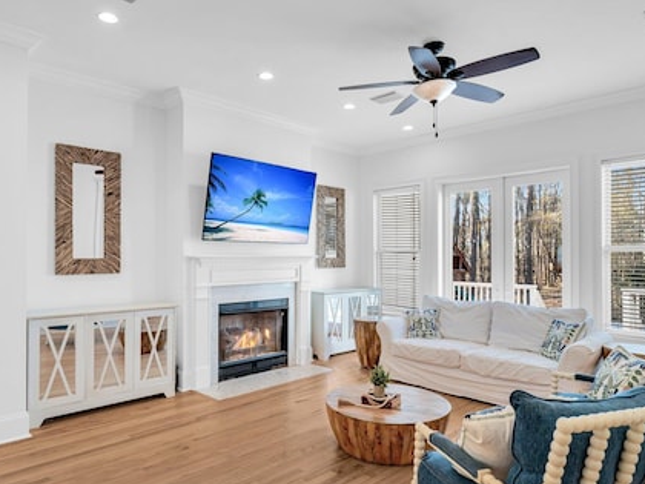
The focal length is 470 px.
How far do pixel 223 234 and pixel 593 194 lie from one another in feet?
12.5

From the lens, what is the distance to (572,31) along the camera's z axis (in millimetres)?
3499

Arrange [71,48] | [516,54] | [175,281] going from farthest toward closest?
[175,281] → [71,48] → [516,54]

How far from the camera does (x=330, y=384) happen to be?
15.7 feet

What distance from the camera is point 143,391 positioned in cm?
407

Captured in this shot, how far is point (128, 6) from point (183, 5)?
14.2 inches

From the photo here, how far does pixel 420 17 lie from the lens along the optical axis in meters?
3.21

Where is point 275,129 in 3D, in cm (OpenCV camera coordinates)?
(-56, -129, 539)

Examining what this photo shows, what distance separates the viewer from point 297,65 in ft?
12.9

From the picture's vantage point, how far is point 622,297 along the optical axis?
4888mm

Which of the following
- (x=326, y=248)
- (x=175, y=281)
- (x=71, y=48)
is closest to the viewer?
(x=71, y=48)

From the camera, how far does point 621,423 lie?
1375mm

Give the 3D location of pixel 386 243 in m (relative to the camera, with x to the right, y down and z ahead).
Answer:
(0.91, 0.03, 6.91)

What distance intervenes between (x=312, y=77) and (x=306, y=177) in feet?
4.65

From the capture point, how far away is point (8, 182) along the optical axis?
10.3ft

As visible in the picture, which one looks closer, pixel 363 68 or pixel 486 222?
pixel 363 68

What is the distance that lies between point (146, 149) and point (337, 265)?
317 cm

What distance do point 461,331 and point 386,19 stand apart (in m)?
3.17

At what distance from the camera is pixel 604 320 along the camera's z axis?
4.93 m

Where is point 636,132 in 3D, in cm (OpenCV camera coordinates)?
(302, -105, 480)

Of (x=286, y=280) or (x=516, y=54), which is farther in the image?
(x=286, y=280)

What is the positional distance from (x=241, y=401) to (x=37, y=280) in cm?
210

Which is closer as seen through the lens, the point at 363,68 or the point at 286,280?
the point at 363,68
